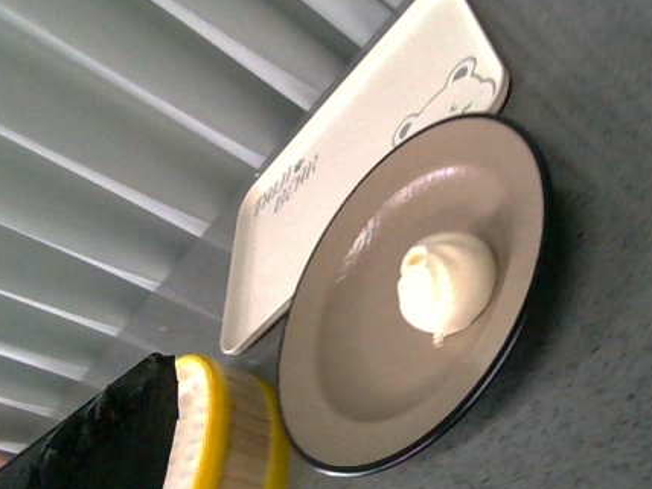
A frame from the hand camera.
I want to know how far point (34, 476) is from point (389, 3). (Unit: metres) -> 0.706 m
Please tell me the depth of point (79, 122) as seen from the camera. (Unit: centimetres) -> 81.5 cm
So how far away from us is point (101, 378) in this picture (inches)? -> 40.6 in
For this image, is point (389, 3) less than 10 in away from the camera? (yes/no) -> no
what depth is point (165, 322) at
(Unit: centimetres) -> 87.7 cm
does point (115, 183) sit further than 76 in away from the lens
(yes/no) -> no
